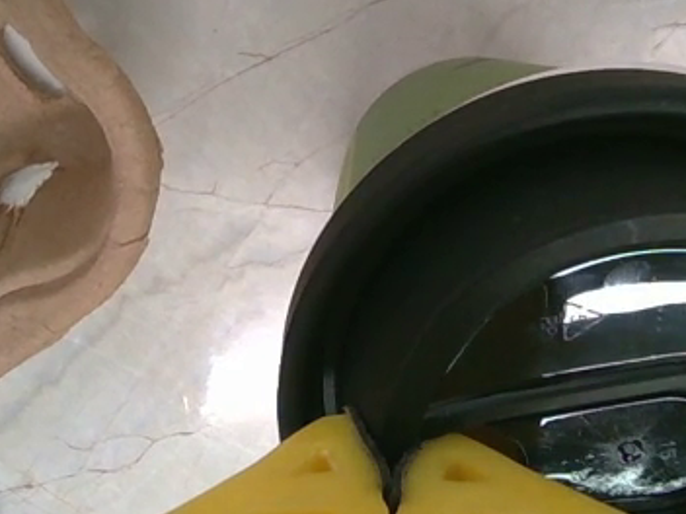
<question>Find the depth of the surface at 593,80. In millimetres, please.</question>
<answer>85mm, roughly.</answer>
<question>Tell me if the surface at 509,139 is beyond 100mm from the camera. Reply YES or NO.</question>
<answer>NO</answer>
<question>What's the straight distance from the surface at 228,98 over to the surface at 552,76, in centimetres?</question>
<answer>The distance is about 12.5cm.</answer>
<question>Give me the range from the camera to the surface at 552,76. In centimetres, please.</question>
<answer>That's 8.8cm.</answer>
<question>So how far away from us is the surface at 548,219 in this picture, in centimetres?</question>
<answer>It's about 8.0cm away.</answer>
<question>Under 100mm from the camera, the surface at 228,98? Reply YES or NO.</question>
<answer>NO</answer>
